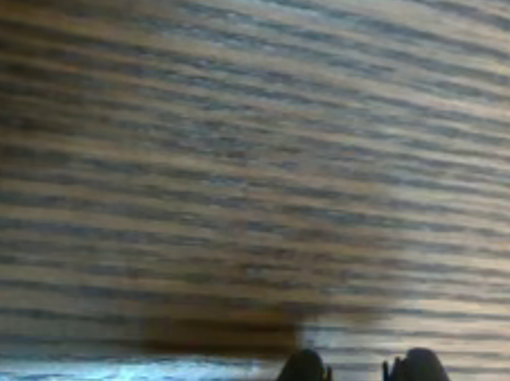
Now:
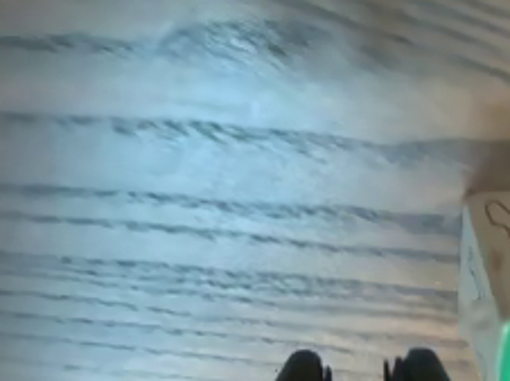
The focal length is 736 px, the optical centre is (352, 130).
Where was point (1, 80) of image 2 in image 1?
out of view
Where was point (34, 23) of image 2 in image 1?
out of view
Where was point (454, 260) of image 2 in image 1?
out of view
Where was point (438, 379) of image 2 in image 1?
on the gripper
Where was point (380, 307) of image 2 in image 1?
out of view
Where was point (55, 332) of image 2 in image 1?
out of view
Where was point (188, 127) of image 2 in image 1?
out of view
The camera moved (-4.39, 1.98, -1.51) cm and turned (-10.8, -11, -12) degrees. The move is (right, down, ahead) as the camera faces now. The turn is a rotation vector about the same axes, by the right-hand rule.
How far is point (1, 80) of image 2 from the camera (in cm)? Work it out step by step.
Match in image 1: out of view, so can't triangulate
Depth by eye ~ 11.4 cm
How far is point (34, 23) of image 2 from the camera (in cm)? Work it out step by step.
Match in image 1: out of view, so can't triangulate
Depth by eye ~ 10.9 cm
